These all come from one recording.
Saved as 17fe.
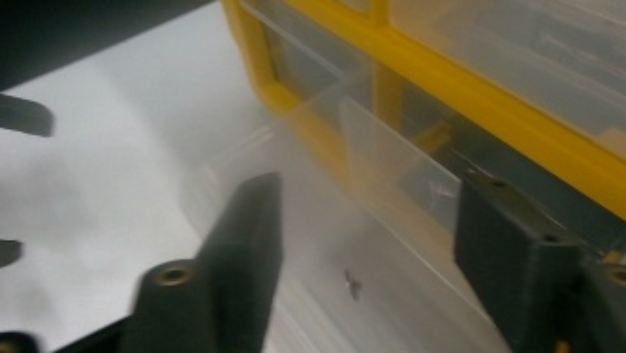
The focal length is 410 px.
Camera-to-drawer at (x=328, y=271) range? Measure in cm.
Maybe 23.1 centimeters.

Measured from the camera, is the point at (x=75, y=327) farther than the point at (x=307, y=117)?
yes

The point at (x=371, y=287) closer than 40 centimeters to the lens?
yes

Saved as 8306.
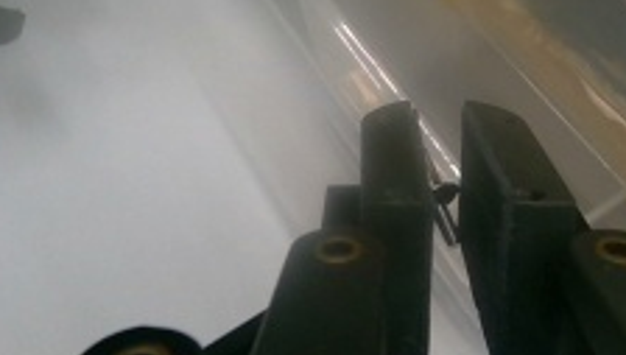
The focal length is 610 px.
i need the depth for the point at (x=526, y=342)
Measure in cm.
The camera is 8.0 centimeters from the point at (x=526, y=342).

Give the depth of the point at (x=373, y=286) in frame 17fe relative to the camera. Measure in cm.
Approximately 22.2 centimeters.

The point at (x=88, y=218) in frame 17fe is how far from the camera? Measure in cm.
Close to 27.7 centimeters.

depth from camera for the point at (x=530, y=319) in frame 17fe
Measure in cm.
Looks like 7.2 centimeters.

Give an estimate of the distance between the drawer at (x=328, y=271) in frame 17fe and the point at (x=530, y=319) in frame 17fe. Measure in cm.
16.5 centimeters or so.

